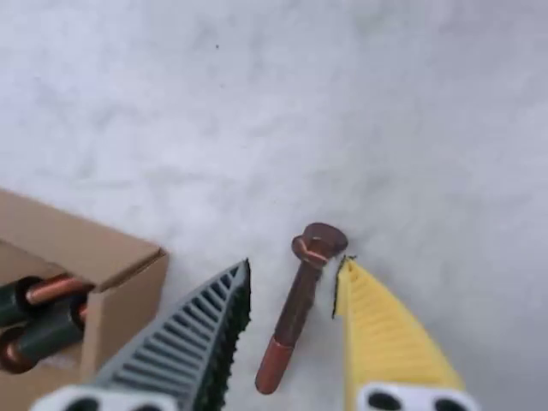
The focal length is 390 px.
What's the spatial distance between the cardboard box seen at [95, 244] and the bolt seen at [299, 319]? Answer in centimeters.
8.5 centimeters
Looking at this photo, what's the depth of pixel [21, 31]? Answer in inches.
6.4 inches
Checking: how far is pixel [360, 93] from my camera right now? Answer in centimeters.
13.5 centimeters
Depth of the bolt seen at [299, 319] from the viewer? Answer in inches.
5.8 inches
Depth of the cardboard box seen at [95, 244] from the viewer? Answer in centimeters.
15.2 centimeters
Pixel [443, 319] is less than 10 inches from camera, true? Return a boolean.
True
